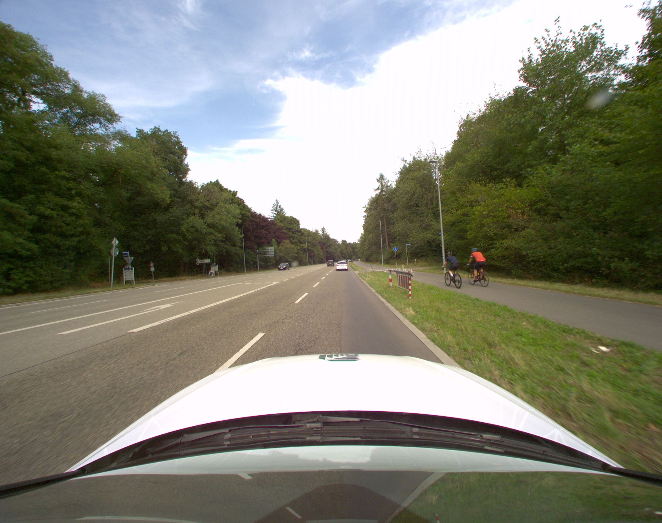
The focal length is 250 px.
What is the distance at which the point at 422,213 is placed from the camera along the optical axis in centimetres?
4048

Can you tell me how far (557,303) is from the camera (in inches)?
270

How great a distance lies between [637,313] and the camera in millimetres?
5344

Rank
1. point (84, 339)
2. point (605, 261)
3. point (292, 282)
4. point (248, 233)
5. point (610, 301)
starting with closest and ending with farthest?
point (84, 339) → point (610, 301) → point (605, 261) → point (292, 282) → point (248, 233)

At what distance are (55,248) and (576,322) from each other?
28079 millimetres

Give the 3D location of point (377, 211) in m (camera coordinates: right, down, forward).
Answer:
(9.48, -10.82, 56.42)

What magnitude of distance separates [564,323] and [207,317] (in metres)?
8.84

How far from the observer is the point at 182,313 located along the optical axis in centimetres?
821

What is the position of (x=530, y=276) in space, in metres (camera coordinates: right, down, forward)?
(9.02, 0.74, 11.49)

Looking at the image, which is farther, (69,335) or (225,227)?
(225,227)

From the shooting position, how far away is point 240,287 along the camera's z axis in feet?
54.9

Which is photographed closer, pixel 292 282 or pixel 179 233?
pixel 292 282

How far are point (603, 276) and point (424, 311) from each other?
7462 mm

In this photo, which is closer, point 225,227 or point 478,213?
point 478,213

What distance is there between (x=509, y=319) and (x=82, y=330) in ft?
34.8

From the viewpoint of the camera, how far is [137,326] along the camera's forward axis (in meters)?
6.50

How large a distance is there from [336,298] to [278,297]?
9.07ft

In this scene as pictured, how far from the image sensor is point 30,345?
204 inches

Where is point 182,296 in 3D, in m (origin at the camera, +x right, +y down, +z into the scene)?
(-7.82, 1.84, 12.67)

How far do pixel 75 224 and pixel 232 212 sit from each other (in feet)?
63.8

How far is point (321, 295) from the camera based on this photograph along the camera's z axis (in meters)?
11.5

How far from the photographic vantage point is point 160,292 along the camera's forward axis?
15.8 m

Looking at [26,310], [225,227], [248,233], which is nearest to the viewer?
[26,310]
